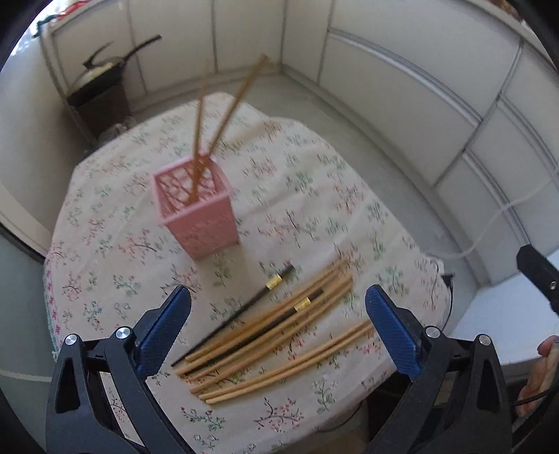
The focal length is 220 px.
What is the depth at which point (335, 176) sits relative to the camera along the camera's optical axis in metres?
0.347

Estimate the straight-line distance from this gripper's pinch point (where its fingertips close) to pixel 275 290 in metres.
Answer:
0.127

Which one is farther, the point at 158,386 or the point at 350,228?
the point at 350,228

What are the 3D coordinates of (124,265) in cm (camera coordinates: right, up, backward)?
(-22.1, -5.3, -24.6)

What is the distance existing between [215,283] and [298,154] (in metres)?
0.251

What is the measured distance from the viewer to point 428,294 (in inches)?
9.96

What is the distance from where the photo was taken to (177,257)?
0.855 feet

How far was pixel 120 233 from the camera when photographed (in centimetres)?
26.7

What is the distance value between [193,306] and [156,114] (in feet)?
3.456

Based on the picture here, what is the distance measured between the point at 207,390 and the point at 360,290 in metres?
0.228

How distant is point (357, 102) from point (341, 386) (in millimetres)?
928

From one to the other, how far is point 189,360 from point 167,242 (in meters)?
0.160

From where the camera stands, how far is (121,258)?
0.249 m

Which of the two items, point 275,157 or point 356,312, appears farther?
point 275,157

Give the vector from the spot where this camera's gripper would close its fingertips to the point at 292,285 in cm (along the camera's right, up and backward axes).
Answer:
(1.6, -3.5, -12.4)

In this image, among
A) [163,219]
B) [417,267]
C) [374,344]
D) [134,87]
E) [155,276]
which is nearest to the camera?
[163,219]

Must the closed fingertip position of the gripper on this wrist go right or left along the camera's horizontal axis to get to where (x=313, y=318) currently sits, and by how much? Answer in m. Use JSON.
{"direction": "right", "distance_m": 0.040}

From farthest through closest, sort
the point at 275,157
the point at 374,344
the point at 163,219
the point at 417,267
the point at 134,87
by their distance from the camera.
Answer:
the point at 134,87, the point at 275,157, the point at 417,267, the point at 374,344, the point at 163,219

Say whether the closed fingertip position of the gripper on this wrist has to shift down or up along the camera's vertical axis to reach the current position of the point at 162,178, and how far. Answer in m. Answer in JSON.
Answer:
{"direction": "up", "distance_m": 0.090}

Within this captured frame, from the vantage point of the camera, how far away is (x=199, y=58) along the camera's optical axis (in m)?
0.809

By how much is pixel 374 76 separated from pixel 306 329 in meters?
0.833

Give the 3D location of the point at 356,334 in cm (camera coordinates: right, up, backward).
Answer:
(9.3, -12.8, -22.5)

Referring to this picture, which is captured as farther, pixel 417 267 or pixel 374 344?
pixel 417 267

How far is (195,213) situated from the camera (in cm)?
18.5

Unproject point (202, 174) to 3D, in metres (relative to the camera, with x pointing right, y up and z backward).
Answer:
(-0.086, 0.060, -0.226)

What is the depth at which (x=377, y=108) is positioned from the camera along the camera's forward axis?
2.197 ft

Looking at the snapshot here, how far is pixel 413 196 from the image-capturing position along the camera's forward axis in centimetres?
69.5
